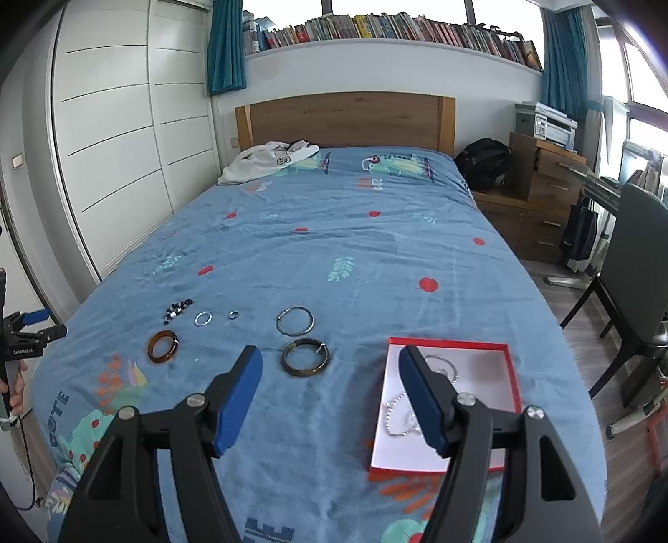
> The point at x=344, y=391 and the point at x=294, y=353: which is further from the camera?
point at x=294, y=353
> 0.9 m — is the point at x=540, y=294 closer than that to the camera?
yes
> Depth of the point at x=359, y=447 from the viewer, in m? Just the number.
0.275
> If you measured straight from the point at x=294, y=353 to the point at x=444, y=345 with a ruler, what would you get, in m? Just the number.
0.239
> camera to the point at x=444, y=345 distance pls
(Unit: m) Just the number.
0.362
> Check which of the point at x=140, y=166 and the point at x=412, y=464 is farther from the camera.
point at x=140, y=166
